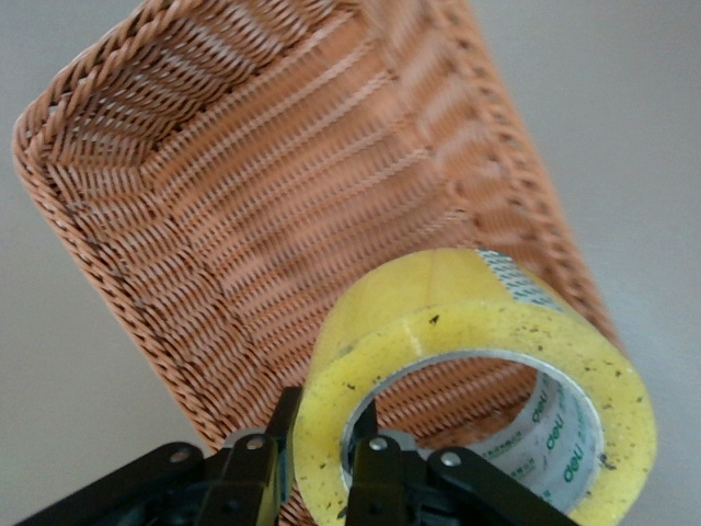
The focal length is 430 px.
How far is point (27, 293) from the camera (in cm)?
33.2
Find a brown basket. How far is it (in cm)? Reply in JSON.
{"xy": [232, 158], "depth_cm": 27.5}
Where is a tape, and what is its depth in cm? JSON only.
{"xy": [581, 443], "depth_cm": 13.5}
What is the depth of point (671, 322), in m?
0.277
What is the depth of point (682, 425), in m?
0.297
